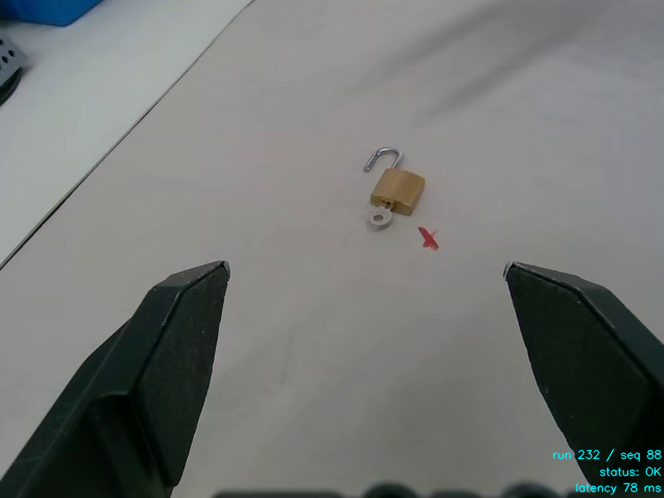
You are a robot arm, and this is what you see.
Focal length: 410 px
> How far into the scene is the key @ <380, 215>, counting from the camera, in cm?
Along the camera's viewing axis, the key @ <380, 215> is 22.0 cm out.
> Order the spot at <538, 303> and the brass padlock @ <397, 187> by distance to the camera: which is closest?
In the comparison between the spot at <538, 303> and the brass padlock @ <397, 187>, the closer to the camera is the spot at <538, 303>.
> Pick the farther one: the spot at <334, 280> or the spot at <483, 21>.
In terms of distance to the camera, between the spot at <334, 280> and the spot at <483, 21> the larger belongs to the spot at <483, 21>.
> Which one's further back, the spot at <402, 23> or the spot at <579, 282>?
As for the spot at <402, 23> and the spot at <579, 282>, the farther away is the spot at <402, 23>.
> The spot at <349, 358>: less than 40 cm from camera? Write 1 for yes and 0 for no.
1
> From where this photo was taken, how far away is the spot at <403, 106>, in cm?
The range from the camera to the spot at <403, 106> is 27.5 cm.
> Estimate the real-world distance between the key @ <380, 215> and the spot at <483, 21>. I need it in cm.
distance from the key @ <380, 215> to the spot at <483, 21> is roughly 22.1 cm
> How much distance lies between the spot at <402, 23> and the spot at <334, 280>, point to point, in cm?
The spot at <402, 23> and the spot at <334, 280> sit about 25.4 cm from each other.
